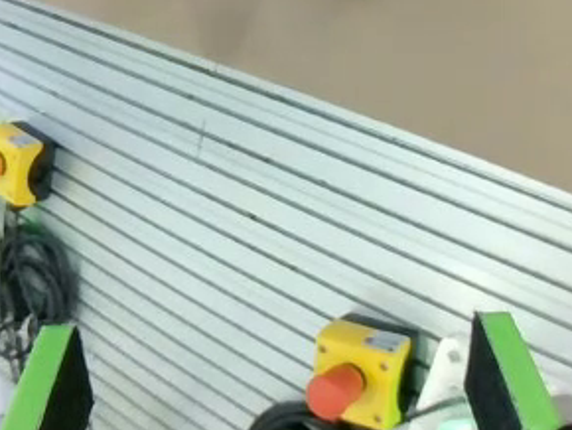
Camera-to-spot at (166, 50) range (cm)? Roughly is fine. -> 70 centimetres
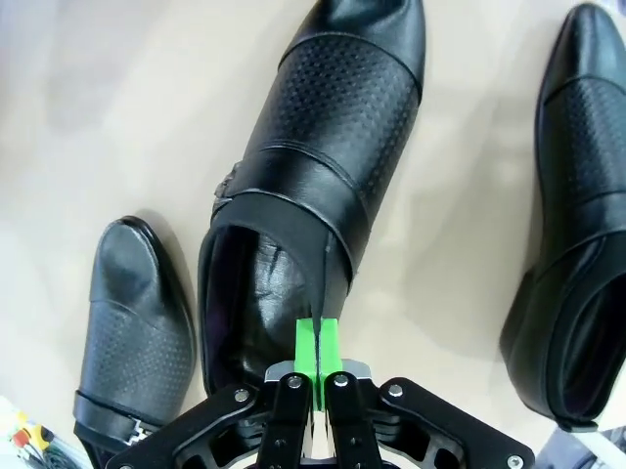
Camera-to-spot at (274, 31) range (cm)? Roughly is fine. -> 20 centimetres
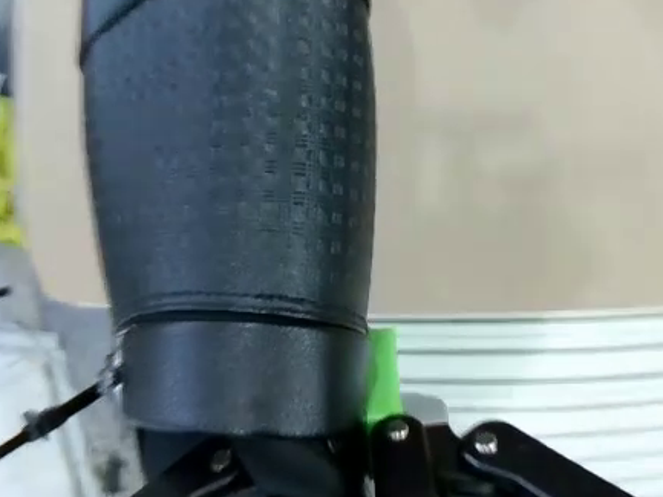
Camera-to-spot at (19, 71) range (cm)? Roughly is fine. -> 40 centimetres
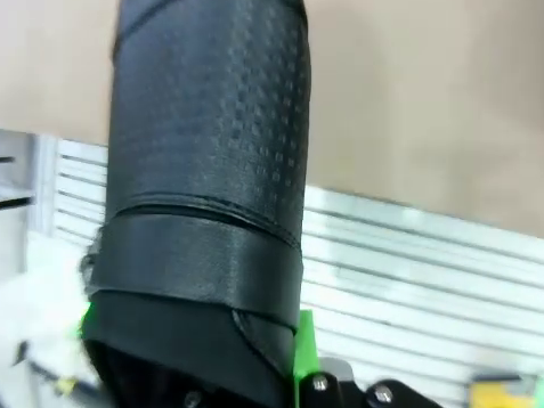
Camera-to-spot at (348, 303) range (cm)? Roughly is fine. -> 50 centimetres
